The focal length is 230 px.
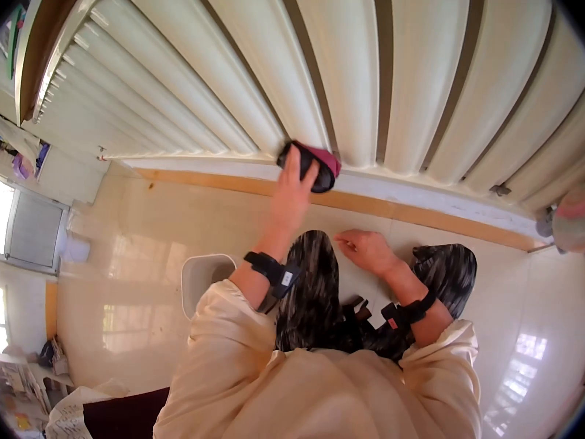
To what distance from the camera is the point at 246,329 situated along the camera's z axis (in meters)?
0.325

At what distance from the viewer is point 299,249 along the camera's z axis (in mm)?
603

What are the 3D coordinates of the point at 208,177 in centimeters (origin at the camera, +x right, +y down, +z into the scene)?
(-37.2, -18.7, 94.3)

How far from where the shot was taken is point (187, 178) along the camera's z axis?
102.6 cm

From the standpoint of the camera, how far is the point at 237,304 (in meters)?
0.333

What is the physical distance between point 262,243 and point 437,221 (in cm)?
67.3

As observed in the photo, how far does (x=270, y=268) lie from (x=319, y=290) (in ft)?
0.656

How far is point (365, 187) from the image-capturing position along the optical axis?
676 mm

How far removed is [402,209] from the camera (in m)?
0.760

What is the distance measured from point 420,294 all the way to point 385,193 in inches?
15.94

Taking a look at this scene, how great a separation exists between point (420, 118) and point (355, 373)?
38.6 centimetres

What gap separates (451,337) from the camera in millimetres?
267

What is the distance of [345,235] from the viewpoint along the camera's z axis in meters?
0.439

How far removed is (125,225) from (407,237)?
2.069m

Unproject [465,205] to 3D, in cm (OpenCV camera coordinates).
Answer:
(52.5, -4.5, 53.3)

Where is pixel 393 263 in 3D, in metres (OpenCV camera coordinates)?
(0.179, 0.077, 0.364)

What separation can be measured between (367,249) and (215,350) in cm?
29.7

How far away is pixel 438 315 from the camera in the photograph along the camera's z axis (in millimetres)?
299

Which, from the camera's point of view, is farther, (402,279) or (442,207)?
(442,207)
